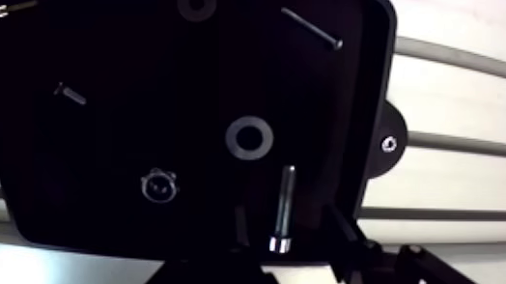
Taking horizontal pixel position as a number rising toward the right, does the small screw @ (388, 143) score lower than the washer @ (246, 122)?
No

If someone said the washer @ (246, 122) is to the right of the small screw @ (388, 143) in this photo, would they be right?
No

